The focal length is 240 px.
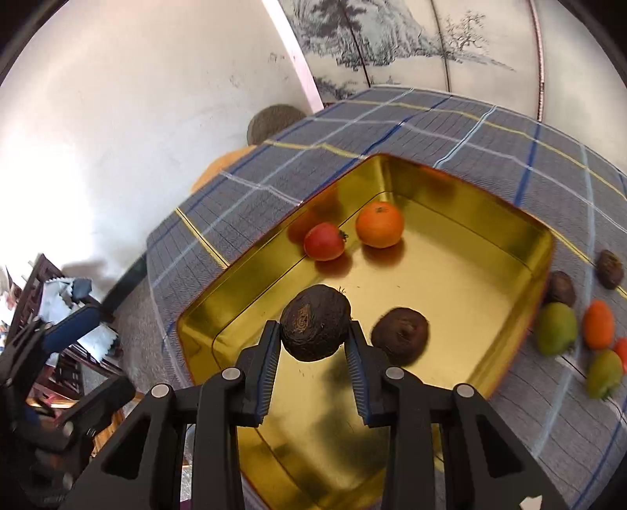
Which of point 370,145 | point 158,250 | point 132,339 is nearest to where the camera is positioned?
point 370,145

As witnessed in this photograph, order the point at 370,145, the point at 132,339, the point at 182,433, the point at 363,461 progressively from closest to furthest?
the point at 182,433, the point at 363,461, the point at 370,145, the point at 132,339

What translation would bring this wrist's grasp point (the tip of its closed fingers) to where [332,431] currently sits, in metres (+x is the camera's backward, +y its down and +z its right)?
(-0.001, 0.070, 0.012)

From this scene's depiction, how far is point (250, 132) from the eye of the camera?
1.377 meters

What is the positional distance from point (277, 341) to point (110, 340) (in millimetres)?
1395

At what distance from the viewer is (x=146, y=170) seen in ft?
3.844

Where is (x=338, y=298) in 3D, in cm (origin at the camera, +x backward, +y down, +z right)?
(-11.5, 1.5, 1.3)

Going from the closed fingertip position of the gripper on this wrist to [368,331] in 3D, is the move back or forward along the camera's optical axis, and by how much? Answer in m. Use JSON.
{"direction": "forward", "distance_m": 0.035}

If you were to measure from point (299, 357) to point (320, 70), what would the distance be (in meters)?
1.722

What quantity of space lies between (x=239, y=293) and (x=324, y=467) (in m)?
0.150

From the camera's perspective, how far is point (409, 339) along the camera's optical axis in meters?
0.131

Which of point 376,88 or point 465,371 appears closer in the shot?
point 465,371

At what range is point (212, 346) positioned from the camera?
7.59 inches

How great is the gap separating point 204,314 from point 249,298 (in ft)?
0.141

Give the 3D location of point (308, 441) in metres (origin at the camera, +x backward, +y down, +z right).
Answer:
(-0.130, 0.116, -0.002)

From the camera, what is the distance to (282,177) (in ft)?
1.062

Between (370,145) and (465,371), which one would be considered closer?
(465,371)

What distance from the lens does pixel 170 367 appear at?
199 mm

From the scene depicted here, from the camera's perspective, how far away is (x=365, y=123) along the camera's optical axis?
35.9 cm

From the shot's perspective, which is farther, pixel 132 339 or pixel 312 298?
pixel 132 339

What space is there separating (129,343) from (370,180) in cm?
164.1

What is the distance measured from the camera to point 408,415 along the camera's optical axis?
5.4 centimetres

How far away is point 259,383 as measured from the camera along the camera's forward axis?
73 mm

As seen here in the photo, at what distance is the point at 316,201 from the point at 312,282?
6.8cm

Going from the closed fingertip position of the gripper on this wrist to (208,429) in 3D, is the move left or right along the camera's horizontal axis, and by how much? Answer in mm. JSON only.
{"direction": "left", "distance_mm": 28}

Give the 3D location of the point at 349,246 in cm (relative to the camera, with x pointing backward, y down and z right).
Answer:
(-21.2, -1.8, 3.3)

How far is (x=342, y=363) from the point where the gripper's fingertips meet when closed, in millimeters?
45
